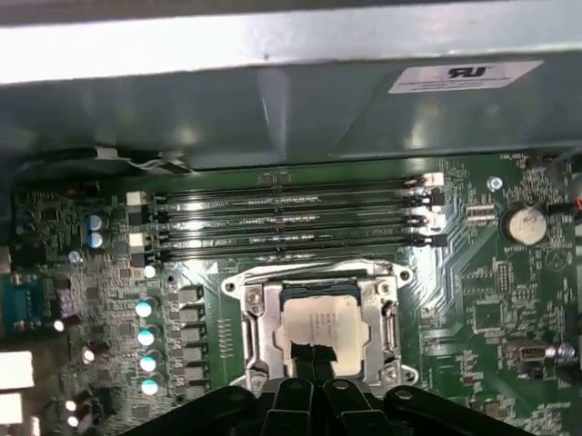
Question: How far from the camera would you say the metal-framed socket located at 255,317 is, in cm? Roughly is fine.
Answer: 19 cm

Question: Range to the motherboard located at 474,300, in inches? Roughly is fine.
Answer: 8 in

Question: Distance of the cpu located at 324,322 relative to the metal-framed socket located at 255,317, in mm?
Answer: 37 mm

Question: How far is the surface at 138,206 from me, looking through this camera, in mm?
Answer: 179 mm

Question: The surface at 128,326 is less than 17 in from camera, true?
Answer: yes

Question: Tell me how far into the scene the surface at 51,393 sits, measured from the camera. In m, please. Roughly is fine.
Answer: 0.19 m

